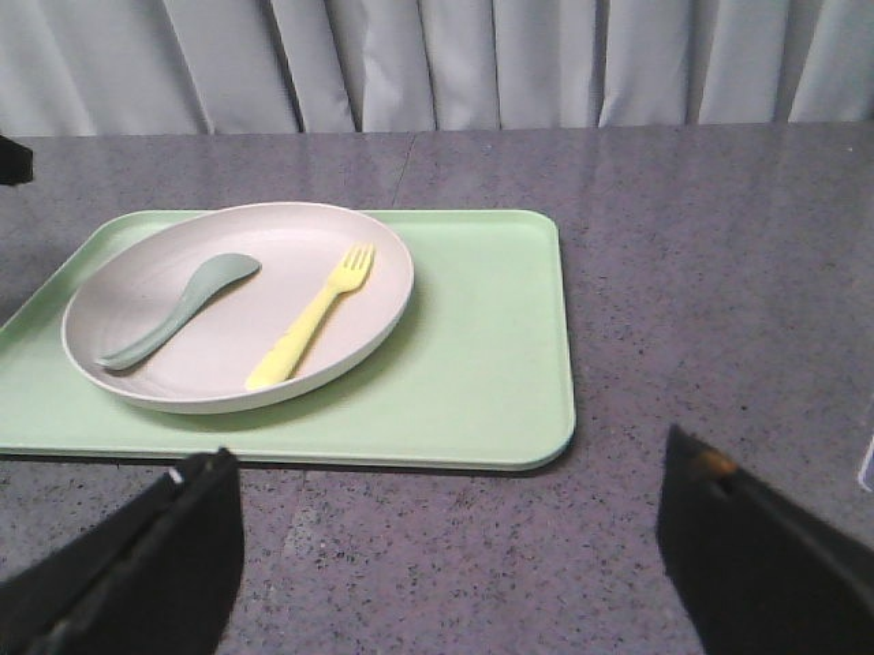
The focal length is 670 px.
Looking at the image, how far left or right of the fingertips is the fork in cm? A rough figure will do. Estimate: 7 centimeters left.
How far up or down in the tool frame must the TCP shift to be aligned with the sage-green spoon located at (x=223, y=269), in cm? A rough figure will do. Move the gripper 7 centimeters down.
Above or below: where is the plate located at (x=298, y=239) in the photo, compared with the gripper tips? In the photo, the plate located at (x=298, y=239) is above the gripper tips.
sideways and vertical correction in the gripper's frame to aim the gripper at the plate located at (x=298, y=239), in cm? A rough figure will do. It's 11 centimeters left and 6 centimeters down in the gripper's frame.
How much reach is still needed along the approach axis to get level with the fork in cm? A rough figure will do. About 36 centimeters, forward only.
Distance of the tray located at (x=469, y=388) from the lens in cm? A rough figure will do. 39 centimeters.
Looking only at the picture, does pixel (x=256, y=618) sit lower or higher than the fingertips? In the picture, pixel (x=256, y=618) appears lower than the fingertips.
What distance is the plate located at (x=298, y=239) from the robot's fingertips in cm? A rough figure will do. Distance is 43 centimeters.
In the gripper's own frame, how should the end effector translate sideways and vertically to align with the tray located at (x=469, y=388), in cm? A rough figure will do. The sideways and vertical offset from the gripper's axis to the tray located at (x=469, y=388) is 2 centimeters right and 11 centimeters down.
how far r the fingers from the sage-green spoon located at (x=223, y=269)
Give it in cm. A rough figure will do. About 40 centimeters from the sage-green spoon.
